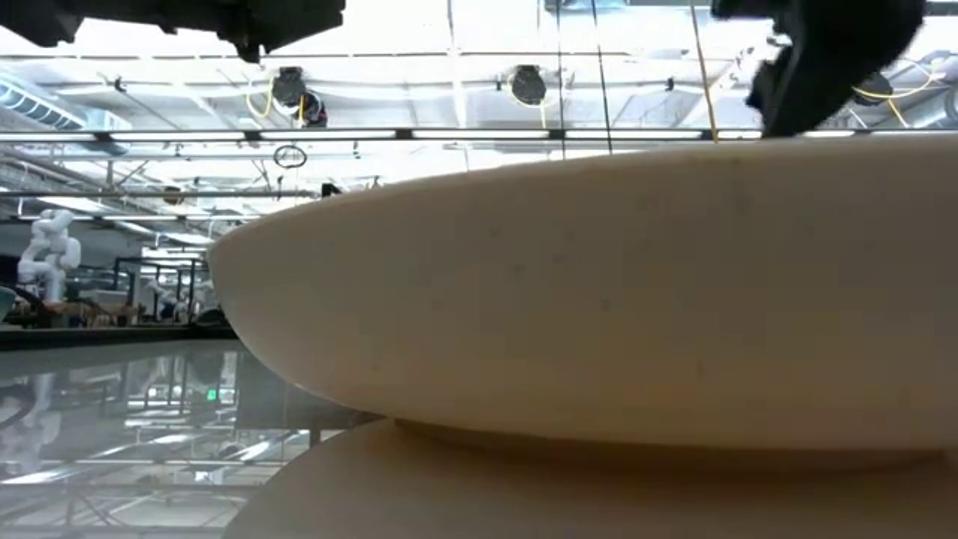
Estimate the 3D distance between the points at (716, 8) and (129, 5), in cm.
42.7
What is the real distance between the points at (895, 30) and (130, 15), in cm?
50.4
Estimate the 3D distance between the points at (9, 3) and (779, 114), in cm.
53.3
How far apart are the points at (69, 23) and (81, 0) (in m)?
0.02
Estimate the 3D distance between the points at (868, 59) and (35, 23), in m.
0.57
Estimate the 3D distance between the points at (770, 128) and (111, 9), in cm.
46.8
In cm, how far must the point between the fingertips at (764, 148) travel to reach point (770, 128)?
1.8
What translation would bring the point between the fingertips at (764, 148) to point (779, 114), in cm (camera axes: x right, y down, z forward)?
-0.2, -1.5, -1.7
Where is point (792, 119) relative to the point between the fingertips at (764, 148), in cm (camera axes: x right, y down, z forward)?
0.4, -1.2, -1.9
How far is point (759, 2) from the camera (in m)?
0.32
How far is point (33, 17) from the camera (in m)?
0.38
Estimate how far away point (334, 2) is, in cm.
40.6
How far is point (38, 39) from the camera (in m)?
0.40
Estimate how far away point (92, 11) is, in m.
0.37
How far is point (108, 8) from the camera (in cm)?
37.0
